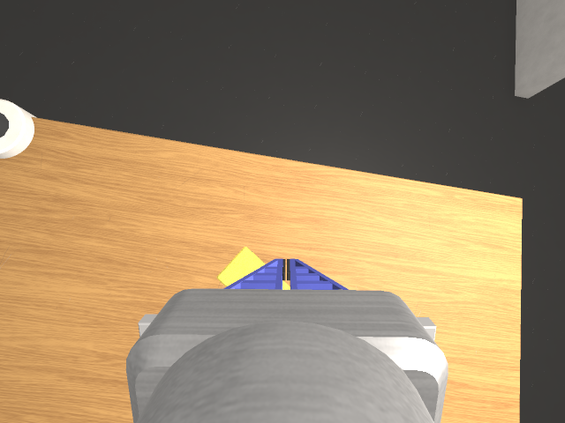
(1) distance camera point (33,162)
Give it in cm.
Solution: 44.1
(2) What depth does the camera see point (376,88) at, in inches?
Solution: 52.0
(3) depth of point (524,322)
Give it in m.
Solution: 1.222
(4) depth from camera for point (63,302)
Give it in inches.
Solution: 16.4
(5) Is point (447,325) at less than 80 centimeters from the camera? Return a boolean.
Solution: True
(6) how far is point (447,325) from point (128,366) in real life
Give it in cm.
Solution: 52.1
